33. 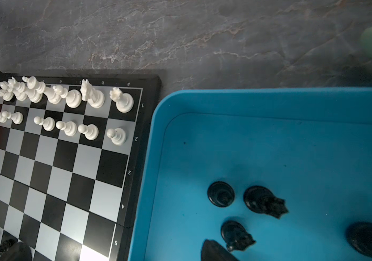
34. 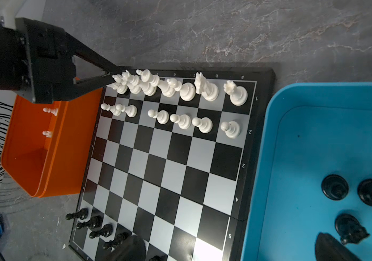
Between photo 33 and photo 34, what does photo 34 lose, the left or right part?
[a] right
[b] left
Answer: [a]
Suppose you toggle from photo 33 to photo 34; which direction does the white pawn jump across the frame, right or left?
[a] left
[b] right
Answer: [b]
